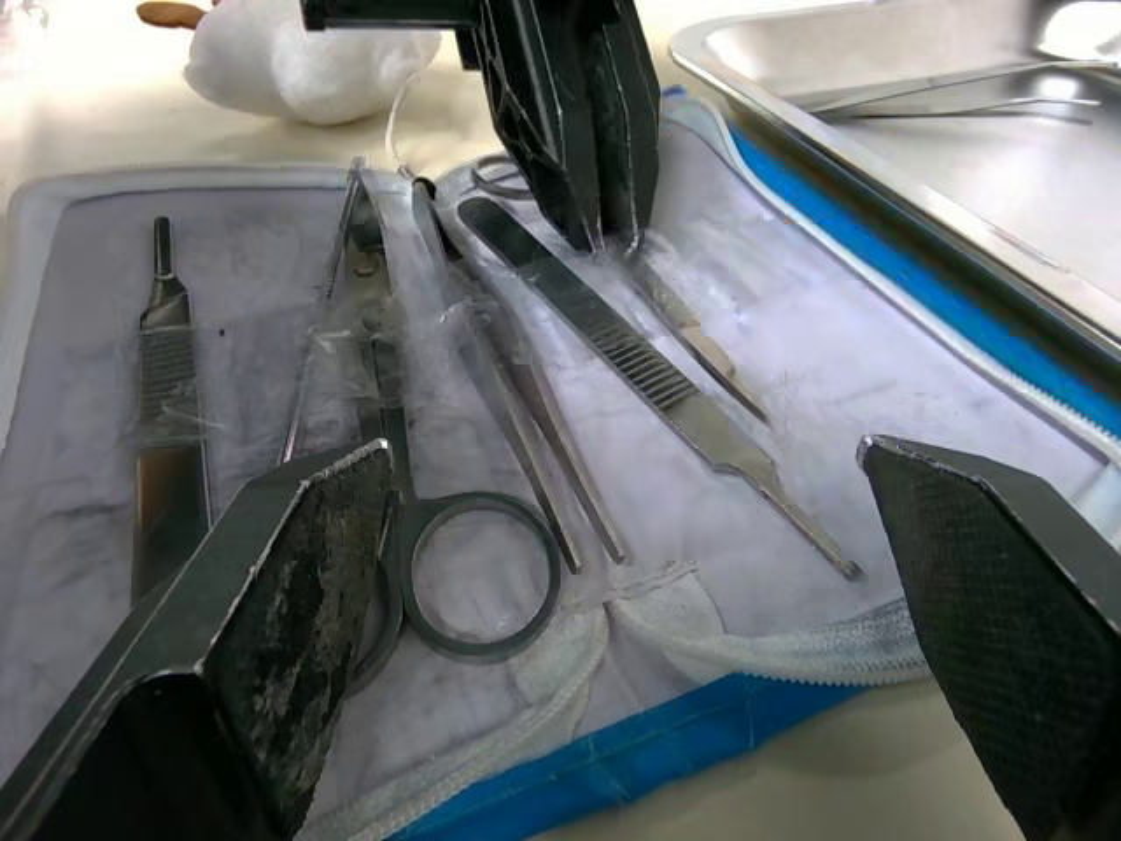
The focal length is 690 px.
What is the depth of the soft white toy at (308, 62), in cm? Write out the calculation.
Actual size ≈ 6.9 cm
Edges: (193, 42), (405, 80)
Size in pixels = sqrt((405 - 193)^2 + (80 - 42)^2) = 215 px
Depth = focal length * actual size / size in pixels = 690 * 6.9 / 215 = 22.1 cm
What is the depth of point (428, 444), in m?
0.123
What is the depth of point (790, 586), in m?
0.099
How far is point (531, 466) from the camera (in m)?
0.114
